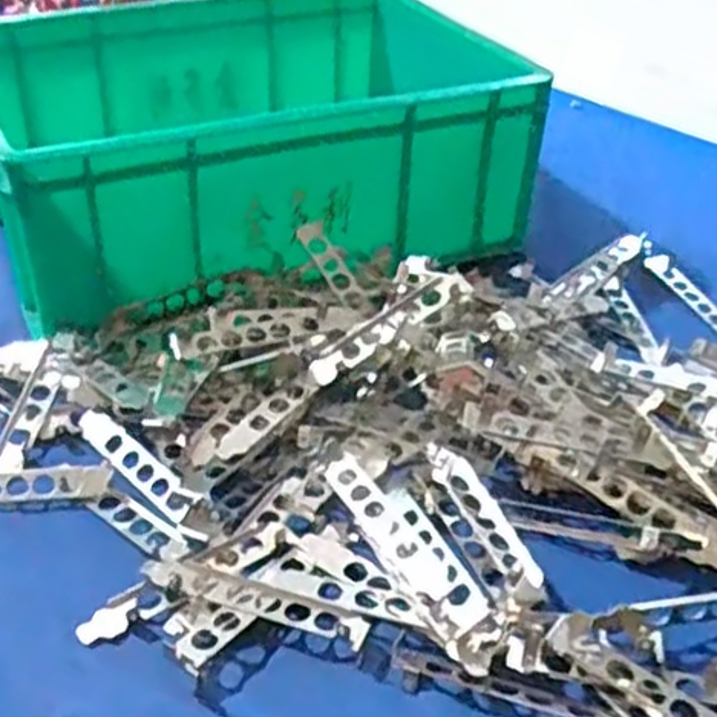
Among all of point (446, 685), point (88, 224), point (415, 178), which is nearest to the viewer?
point (446, 685)

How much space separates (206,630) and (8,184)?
1.058ft

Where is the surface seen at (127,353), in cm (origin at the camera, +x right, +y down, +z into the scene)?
(-15.3, -0.4, 64.3)

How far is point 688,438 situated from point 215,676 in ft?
0.976

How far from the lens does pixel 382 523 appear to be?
1.696 ft

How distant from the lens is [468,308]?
0.625 meters

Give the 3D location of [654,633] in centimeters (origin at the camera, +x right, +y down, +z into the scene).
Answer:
(14.2, 13.2, 46.9)

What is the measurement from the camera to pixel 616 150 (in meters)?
0.979

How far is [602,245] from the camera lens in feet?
2.677

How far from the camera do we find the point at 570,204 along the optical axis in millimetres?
859

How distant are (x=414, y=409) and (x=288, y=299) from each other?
119mm

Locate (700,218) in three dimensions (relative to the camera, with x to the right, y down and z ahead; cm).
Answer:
(29.6, -12.1, 86.5)

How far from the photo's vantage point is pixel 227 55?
919 mm

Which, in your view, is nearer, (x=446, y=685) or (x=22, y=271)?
(x=446, y=685)

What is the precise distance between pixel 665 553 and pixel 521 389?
136 mm

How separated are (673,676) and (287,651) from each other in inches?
7.14

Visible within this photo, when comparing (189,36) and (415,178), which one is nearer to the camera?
(415,178)

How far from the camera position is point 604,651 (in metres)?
0.458

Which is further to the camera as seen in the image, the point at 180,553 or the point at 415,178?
the point at 415,178

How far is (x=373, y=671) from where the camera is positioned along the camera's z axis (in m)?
0.454

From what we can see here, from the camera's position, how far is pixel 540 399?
23.28 inches

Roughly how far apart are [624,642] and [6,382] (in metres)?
0.415

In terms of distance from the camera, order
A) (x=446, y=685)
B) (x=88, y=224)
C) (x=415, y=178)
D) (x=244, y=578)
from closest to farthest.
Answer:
(x=446, y=685) → (x=244, y=578) → (x=88, y=224) → (x=415, y=178)
